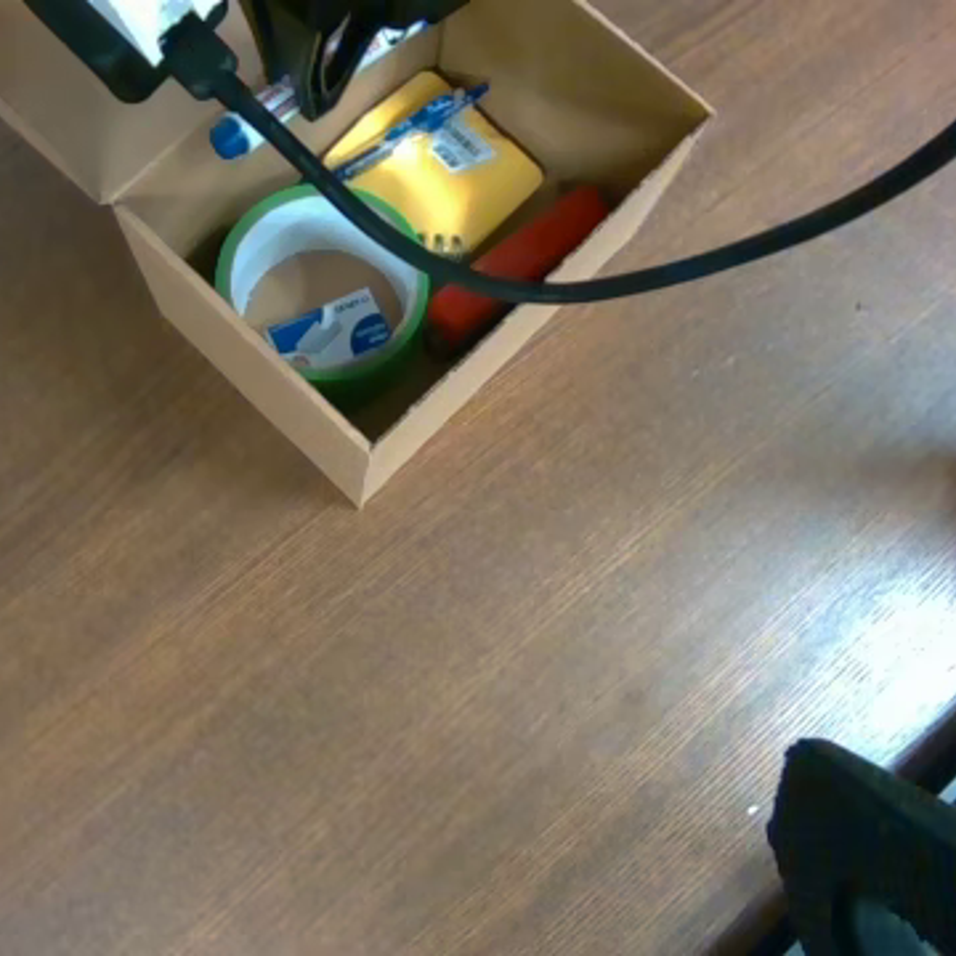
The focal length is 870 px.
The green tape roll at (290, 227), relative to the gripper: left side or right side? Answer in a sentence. To bring the tool in line with the green tape roll at (290, 227), nudge it left.
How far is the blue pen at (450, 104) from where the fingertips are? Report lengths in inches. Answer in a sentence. The distance separating the blue pen at (450, 104) from the fingertips is 14.8 inches.
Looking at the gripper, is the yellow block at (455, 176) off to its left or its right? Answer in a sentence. Aligning the TCP with the yellow block at (455, 176) requires a shift to the right.
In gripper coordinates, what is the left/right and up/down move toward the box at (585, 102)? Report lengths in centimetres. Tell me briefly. Shift 9.5 centimetres right and 5.5 centimetres up.
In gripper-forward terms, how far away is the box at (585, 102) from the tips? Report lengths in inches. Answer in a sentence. The approach depth from the fingertips to the box at (585, 102) is about 13.1 inches.
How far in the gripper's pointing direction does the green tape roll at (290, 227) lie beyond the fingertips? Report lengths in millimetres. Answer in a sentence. Counting only the direction the gripper points, the green tape roll at (290, 227) is ahead of the jaw tips by 326 millimetres.
